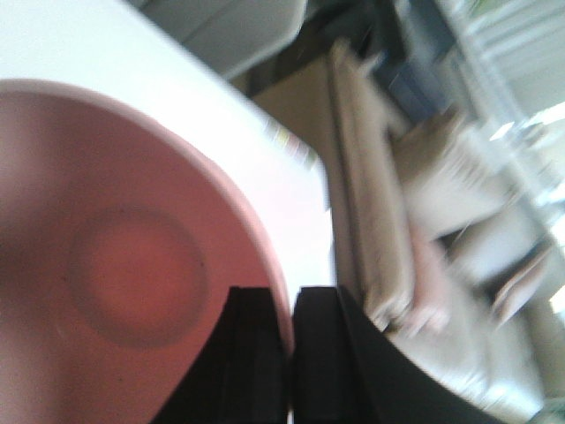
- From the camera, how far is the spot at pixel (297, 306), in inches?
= 4.0
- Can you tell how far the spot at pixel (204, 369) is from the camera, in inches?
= 3.2
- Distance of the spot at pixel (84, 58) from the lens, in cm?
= 48.9
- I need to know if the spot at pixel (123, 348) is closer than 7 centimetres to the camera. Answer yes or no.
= No
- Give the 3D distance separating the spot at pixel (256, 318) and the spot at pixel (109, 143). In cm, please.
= 7.7
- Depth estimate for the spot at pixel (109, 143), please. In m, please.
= 0.137
